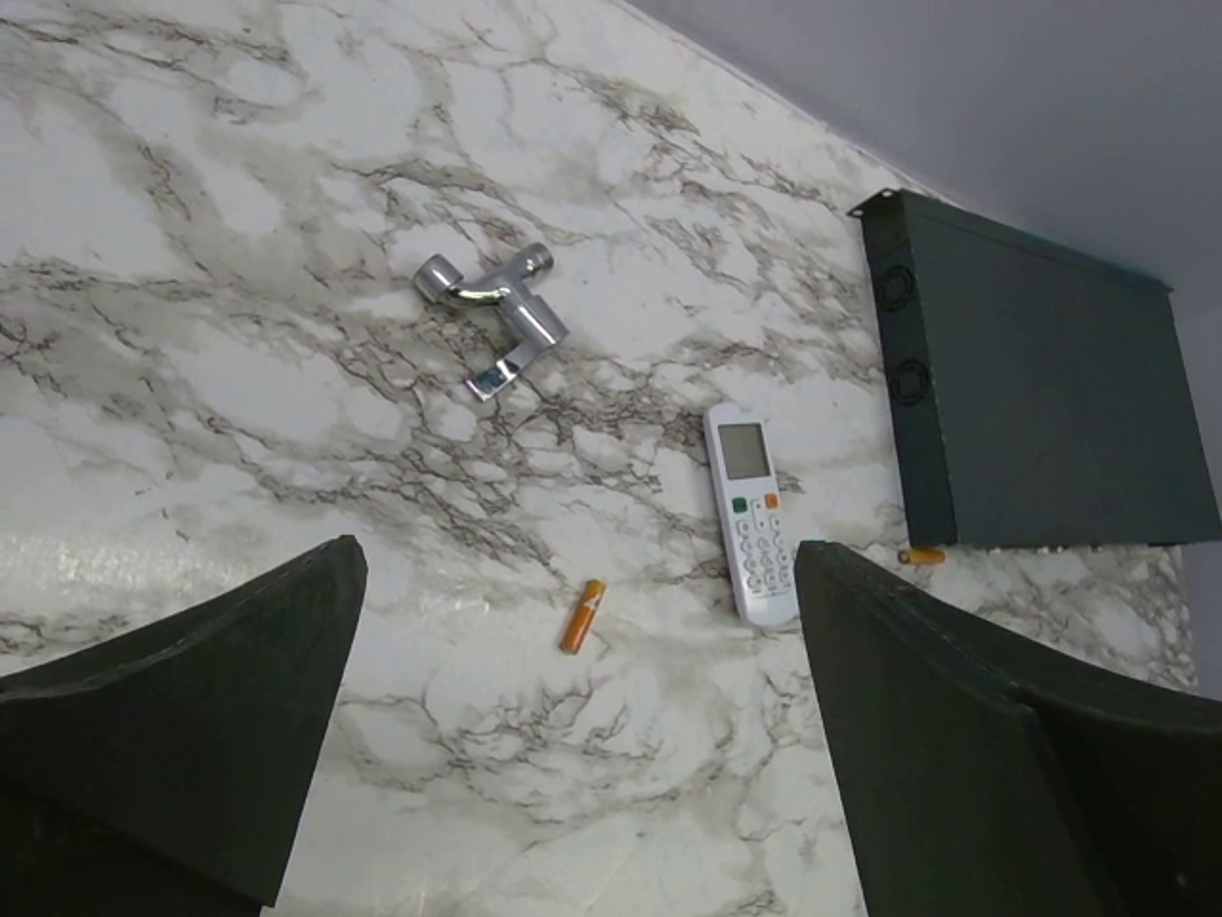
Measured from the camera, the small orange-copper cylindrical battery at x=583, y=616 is 42.0 cm away.
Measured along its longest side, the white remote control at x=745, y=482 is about 14.4 cm.
